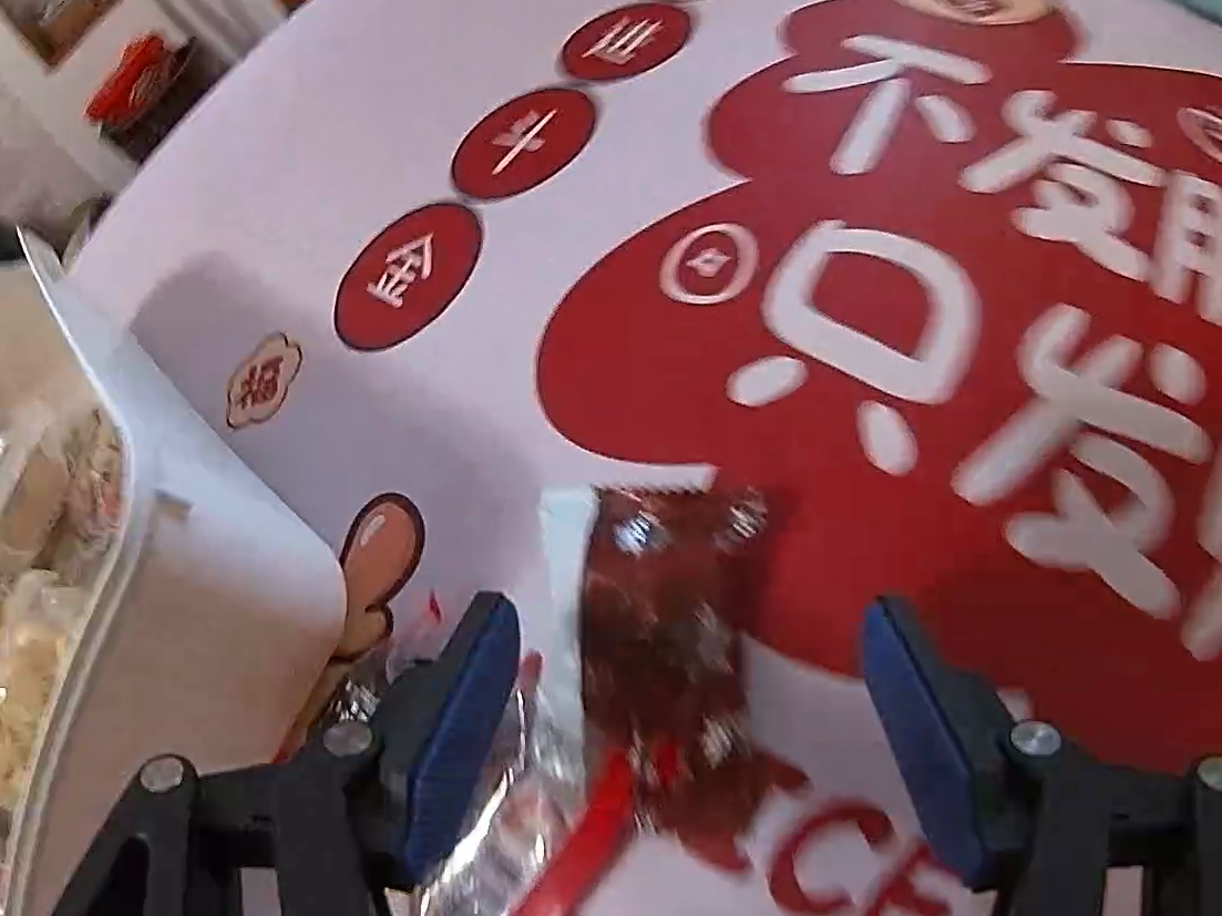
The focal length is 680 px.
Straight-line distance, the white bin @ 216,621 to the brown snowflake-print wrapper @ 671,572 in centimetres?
10.2 cm
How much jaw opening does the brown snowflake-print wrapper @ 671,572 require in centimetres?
3.4 cm
